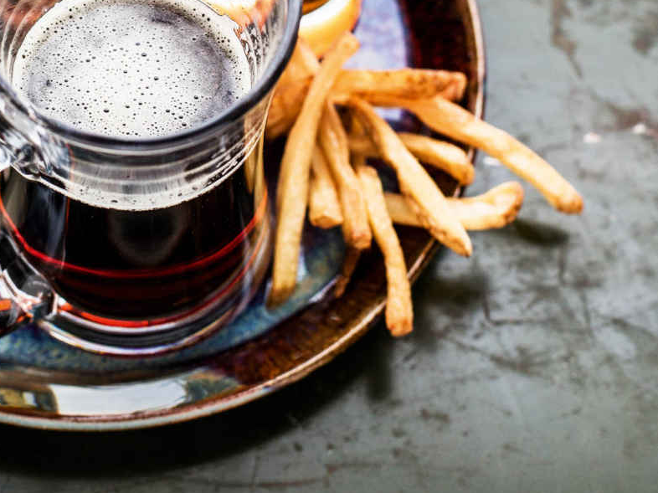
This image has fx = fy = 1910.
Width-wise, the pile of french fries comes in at 91mm.
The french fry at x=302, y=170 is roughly 8mm across.
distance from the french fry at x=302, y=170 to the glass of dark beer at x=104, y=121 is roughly 75mm
